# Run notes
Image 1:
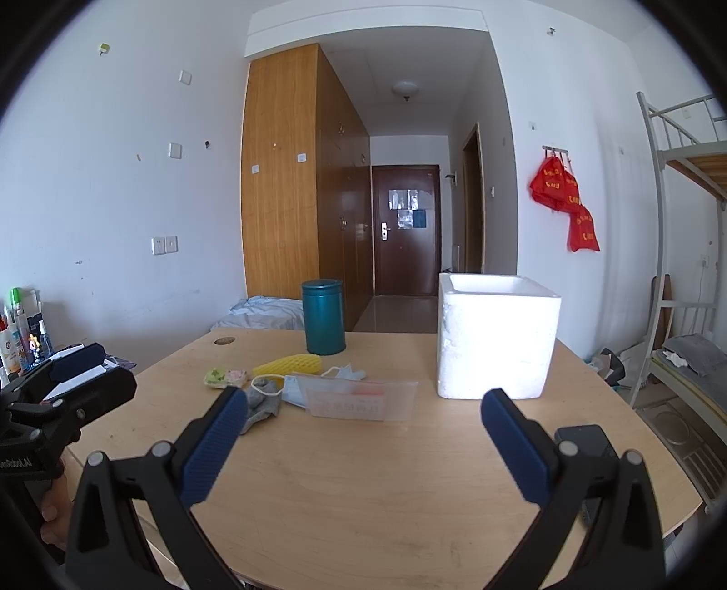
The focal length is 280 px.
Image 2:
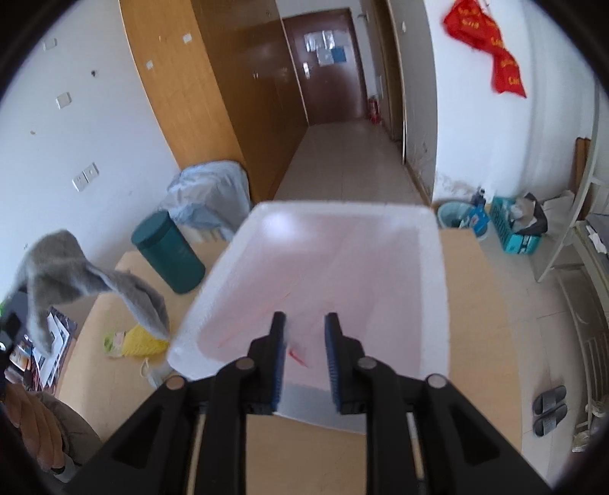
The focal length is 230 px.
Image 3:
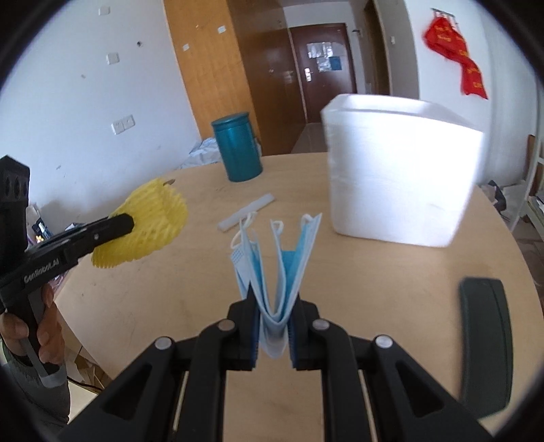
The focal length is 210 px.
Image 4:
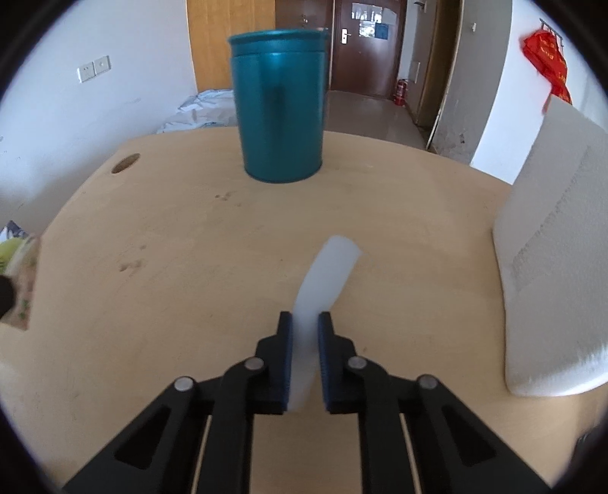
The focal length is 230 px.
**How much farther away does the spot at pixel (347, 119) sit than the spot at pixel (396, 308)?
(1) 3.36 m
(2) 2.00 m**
(2)

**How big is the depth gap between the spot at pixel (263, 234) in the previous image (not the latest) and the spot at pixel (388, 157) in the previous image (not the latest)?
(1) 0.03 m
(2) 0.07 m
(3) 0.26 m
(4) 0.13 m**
(4)

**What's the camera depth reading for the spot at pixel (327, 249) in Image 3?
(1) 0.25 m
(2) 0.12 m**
(1)

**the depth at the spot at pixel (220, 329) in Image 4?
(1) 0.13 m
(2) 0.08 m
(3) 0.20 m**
(1)

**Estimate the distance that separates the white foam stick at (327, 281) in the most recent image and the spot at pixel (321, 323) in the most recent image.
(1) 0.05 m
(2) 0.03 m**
(2)

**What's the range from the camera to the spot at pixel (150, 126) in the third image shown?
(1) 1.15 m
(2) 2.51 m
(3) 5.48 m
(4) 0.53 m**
(1)

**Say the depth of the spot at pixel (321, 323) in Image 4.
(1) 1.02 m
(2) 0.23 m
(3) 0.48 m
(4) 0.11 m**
(4)

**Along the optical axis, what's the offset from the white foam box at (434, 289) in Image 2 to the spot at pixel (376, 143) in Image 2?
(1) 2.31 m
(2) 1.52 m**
(1)

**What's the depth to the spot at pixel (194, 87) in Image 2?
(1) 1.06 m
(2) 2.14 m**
(1)

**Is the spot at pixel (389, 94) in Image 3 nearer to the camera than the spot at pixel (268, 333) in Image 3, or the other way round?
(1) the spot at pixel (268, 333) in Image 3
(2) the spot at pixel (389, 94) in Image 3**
(1)

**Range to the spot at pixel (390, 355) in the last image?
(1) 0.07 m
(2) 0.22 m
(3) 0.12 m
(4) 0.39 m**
(3)

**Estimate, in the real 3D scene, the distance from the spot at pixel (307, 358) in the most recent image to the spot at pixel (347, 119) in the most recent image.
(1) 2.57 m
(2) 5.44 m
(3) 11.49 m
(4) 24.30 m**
(1)

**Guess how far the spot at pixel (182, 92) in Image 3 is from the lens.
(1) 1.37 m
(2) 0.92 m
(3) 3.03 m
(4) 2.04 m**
(1)

